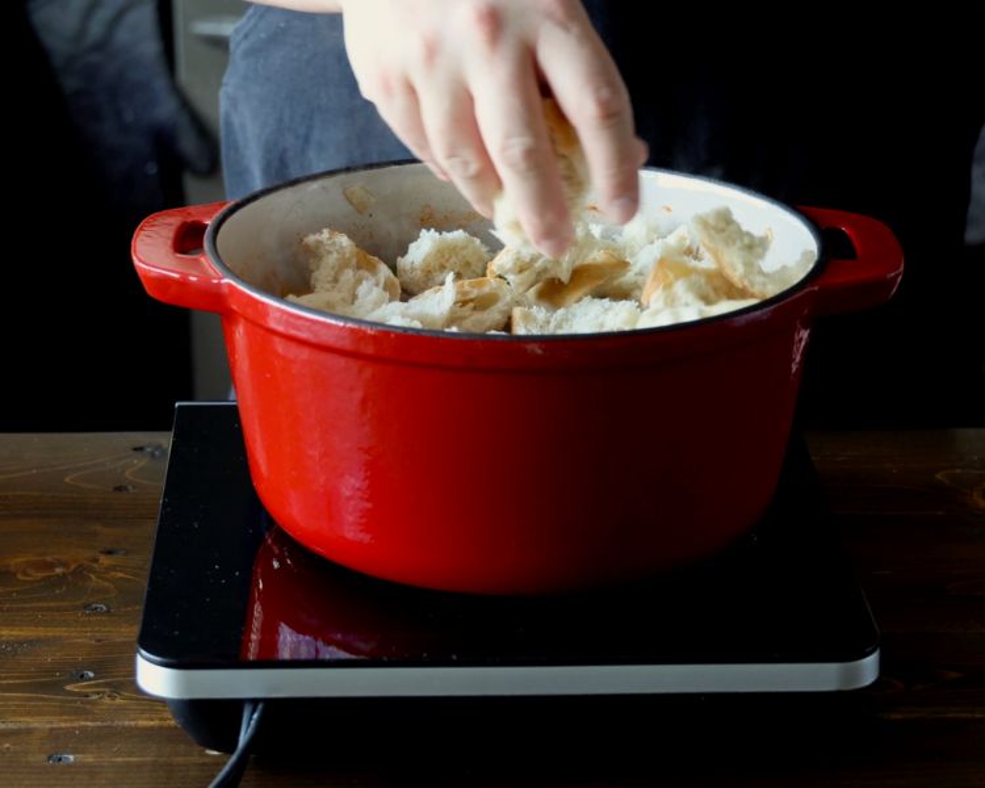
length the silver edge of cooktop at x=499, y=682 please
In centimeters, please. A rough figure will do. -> About 29 cm.
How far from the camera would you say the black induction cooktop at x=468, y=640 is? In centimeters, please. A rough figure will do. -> About 84 cm.
